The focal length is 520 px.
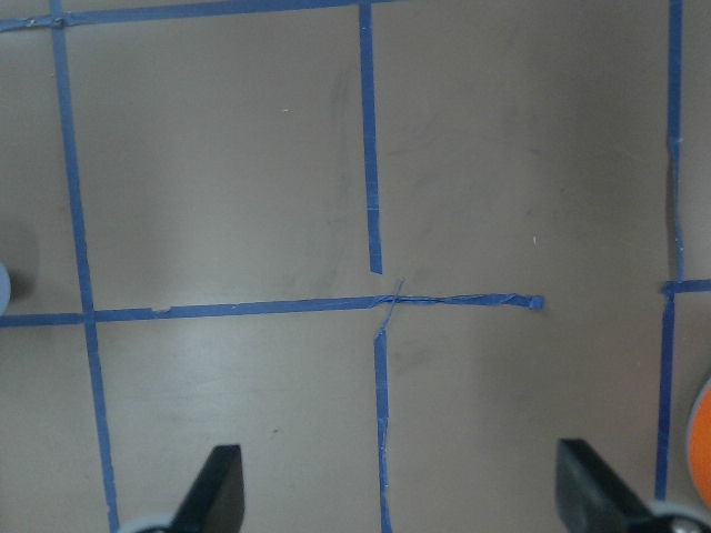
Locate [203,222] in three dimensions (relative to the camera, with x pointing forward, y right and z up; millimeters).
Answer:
(423, -126, 38)

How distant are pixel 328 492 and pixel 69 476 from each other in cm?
22.9

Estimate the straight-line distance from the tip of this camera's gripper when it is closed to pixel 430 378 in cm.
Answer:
28.0

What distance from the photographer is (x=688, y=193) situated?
0.408 meters

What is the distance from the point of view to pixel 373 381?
43.6 cm

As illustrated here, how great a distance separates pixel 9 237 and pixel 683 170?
0.552m

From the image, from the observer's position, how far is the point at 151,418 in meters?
0.445

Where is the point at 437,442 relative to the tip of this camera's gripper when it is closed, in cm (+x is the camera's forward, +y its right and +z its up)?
(28.0, 5.6, -9.1)

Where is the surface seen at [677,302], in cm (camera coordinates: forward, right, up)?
(41.9, 26.1, -2.8)

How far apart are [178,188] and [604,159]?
1.124 feet

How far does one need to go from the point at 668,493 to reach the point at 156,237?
1.592ft

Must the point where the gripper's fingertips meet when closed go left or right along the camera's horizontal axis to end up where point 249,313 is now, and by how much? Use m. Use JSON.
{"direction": "left", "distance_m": 0.102}

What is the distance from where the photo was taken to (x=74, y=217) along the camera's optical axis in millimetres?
426

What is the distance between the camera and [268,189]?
41.9 cm

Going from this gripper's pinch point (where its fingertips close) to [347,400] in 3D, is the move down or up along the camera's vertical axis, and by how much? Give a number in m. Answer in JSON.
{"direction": "down", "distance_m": 0.054}

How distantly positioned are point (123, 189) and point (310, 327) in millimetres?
190

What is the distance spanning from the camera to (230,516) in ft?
0.432

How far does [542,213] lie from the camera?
414mm

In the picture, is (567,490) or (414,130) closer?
(567,490)

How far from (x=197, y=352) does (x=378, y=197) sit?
0.201 meters

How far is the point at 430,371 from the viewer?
43.3 cm

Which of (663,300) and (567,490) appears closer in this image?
(567,490)

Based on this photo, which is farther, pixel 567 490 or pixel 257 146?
pixel 257 146

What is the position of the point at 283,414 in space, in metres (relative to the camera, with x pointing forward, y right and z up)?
(0.441, -0.063, -0.125)

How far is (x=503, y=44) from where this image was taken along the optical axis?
1.309 feet
